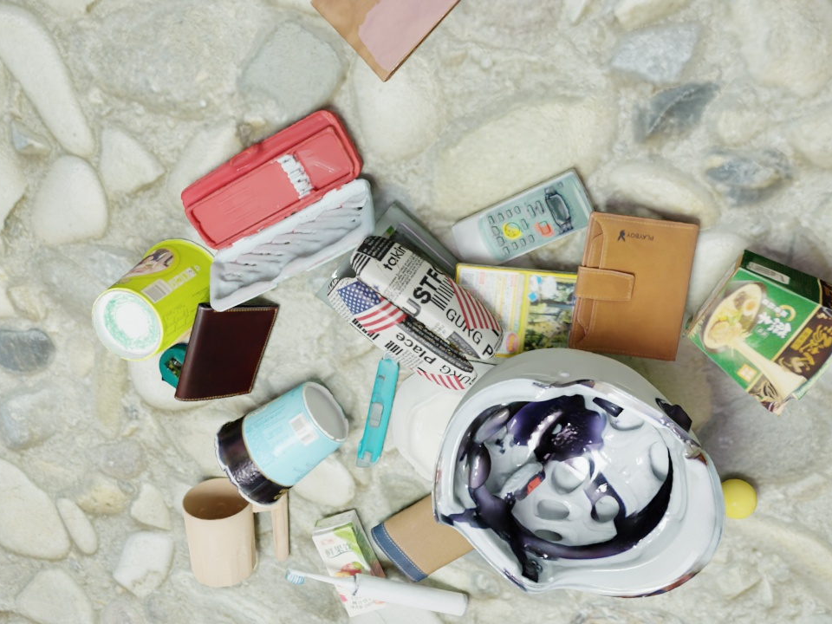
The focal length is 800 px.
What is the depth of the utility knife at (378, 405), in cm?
88.9
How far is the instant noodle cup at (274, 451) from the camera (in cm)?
89.0
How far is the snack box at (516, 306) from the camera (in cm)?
77.5
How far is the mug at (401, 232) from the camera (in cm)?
80.1
